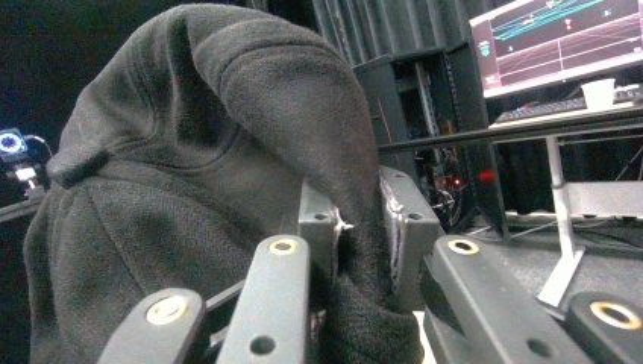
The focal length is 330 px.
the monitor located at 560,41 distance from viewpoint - 132 cm
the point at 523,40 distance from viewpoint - 140 cm
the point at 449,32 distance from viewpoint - 184 cm
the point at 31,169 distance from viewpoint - 105 cm
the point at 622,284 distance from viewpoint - 131 cm
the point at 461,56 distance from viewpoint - 166 cm
